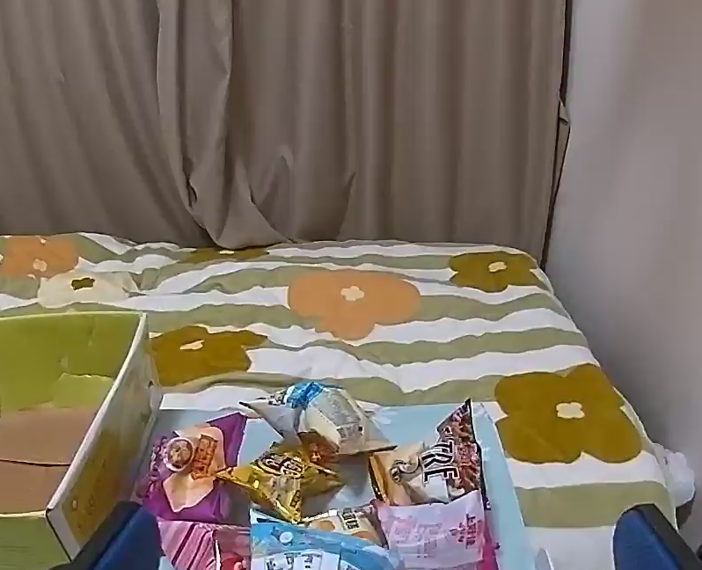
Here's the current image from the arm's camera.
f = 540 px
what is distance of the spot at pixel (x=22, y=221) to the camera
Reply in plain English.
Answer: Roughly 1.41 m from the viewpoint.
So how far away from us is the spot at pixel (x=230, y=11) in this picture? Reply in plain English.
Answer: It's about 1.18 m away.
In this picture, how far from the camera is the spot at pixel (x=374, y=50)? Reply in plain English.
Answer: I'd say 1.32 m.
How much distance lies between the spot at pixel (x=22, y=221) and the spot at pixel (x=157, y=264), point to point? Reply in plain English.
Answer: Around 0.53 m.
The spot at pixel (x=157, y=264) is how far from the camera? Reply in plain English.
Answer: Roughly 1.32 m from the viewpoint.
